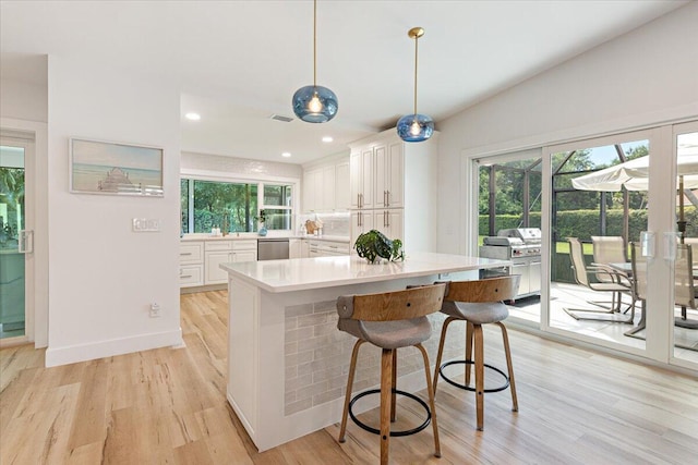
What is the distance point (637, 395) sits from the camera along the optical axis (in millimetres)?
2377

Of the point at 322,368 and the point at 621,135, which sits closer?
the point at 322,368

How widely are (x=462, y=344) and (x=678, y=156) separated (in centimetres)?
235

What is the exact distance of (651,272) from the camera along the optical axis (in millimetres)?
2928

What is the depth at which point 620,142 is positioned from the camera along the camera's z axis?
10.1 ft

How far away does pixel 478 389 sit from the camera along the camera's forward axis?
1993mm

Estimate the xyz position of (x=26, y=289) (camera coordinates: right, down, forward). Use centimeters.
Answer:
(-317, 56, 333)

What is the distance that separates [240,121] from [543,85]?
3.46m

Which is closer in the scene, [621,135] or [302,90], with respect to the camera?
[302,90]

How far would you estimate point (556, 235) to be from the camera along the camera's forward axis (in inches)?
141

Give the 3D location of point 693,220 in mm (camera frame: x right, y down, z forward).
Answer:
(2769, -97, 2730)

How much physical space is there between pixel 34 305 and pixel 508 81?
17.7ft

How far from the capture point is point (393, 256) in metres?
2.41

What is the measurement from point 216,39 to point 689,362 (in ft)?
15.2

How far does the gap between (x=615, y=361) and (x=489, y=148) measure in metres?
2.49

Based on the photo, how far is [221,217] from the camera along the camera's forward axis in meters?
6.45

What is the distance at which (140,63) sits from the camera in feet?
9.68

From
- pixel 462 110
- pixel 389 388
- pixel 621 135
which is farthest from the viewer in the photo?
pixel 462 110

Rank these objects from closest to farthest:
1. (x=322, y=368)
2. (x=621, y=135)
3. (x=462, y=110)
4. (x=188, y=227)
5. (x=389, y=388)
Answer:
(x=389, y=388) → (x=322, y=368) → (x=621, y=135) → (x=462, y=110) → (x=188, y=227)

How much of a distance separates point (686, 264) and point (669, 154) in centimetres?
91

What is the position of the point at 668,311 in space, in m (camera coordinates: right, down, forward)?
(2.67, 0.67, 2.84)

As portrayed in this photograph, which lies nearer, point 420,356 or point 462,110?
point 420,356

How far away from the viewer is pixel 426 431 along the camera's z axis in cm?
196
